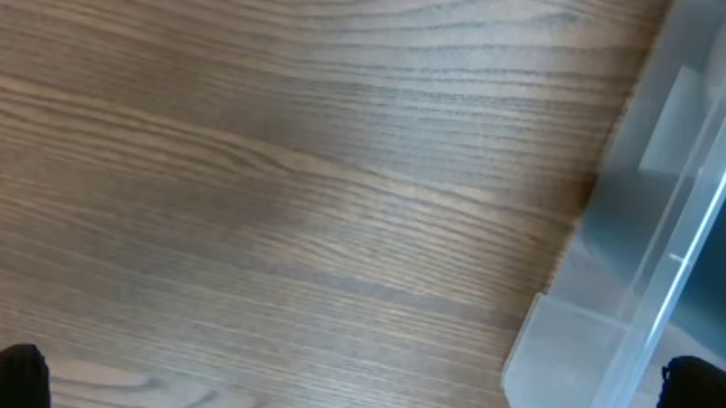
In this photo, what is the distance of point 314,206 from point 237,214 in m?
0.047

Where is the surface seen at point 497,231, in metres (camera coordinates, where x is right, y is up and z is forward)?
(0.085, -0.017, 0.398)

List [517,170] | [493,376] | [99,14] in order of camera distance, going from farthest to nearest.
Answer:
[493,376]
[517,170]
[99,14]

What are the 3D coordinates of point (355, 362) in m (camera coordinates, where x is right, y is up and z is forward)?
(-0.005, -0.102, 0.411)

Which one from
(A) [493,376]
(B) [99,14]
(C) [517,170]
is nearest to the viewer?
(B) [99,14]

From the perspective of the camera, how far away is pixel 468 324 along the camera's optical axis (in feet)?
1.347

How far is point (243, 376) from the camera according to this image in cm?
40.9

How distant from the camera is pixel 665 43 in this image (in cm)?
36.7

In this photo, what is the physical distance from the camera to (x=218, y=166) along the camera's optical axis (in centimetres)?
37.8

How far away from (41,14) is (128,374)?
0.744 ft

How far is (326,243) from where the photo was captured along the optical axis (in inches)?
15.45

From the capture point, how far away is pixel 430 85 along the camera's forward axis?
376 mm

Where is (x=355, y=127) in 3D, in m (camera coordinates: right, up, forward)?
(-0.005, 0.046, 0.378)

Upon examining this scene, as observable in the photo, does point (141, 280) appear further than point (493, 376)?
No

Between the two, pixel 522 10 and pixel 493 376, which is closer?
pixel 522 10

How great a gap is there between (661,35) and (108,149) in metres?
0.342

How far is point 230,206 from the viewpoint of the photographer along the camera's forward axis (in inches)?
15.11

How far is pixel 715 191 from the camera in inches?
10.10

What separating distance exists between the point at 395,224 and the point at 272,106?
0.344 feet

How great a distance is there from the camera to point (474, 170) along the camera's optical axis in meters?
0.389

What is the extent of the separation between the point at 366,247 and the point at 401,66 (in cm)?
11.4

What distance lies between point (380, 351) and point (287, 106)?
16.7 centimetres

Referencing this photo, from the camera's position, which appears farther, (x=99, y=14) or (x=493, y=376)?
(x=493, y=376)
